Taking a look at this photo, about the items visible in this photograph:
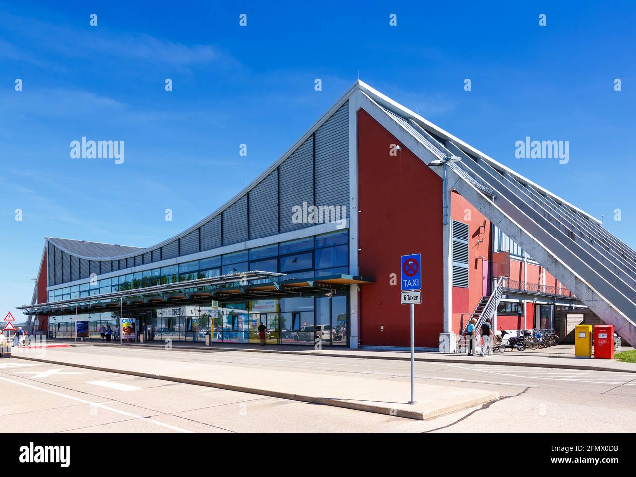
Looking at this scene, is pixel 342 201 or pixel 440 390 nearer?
pixel 440 390

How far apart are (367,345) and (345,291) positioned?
3616mm

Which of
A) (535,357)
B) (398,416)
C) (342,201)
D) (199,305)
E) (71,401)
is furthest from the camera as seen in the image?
(199,305)

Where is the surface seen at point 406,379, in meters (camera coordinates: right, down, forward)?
(2.46, 3.93, 14.22)

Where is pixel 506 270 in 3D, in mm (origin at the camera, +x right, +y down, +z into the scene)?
(12232, 2089, 33137)

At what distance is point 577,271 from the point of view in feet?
80.0

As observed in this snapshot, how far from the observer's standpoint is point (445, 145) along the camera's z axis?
122 ft

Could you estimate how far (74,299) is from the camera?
180 feet

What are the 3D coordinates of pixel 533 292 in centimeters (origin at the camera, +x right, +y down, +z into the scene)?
(1569, 394, 3710)

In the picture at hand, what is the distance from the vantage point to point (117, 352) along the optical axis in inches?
1245

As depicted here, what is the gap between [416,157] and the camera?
28.4 meters

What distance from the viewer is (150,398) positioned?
11037 mm

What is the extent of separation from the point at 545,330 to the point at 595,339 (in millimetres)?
14853

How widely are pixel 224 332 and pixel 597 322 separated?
89.5 ft

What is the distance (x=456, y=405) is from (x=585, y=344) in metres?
13.8

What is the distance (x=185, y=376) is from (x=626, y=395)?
36.7 feet

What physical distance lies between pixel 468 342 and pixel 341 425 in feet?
63.9

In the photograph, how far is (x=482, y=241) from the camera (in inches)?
1226

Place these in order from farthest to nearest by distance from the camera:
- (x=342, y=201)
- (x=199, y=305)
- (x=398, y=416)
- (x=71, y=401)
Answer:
(x=199, y=305) > (x=342, y=201) > (x=71, y=401) > (x=398, y=416)

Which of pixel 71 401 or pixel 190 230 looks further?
pixel 190 230

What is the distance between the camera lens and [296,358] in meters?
23.5

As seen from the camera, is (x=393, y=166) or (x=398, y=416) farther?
(x=393, y=166)

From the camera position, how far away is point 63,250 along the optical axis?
249 feet
